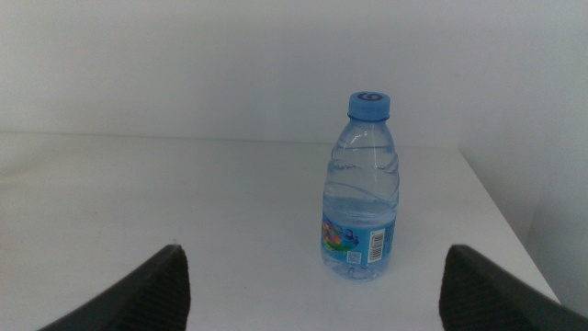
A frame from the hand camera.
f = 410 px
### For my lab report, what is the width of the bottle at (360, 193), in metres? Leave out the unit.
0.062

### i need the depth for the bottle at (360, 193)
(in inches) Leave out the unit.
13.5

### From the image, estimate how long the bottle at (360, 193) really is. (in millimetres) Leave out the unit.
166

